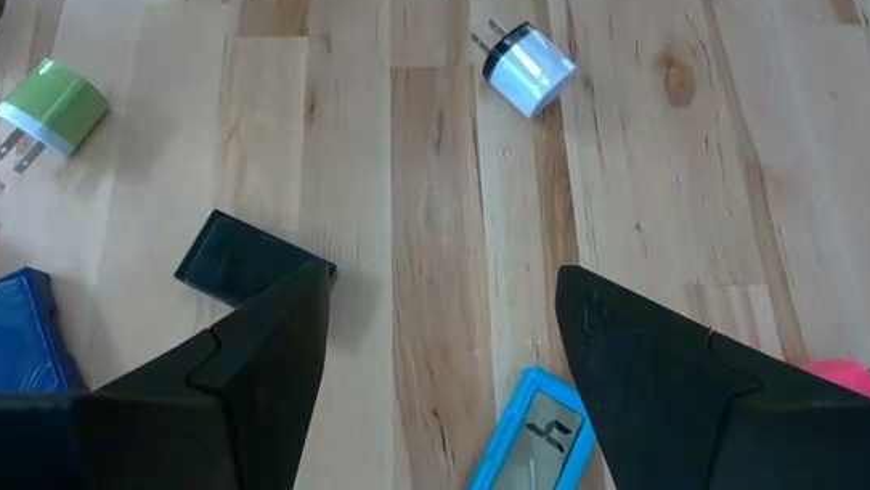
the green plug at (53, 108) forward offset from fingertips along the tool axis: 135mm
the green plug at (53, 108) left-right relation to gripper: left
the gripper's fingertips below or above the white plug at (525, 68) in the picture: below
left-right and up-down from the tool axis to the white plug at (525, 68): 46mm right and 33mm up
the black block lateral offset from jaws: 77mm left
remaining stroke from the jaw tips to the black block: 105mm
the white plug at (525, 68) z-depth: 242mm
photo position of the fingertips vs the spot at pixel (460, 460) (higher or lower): higher
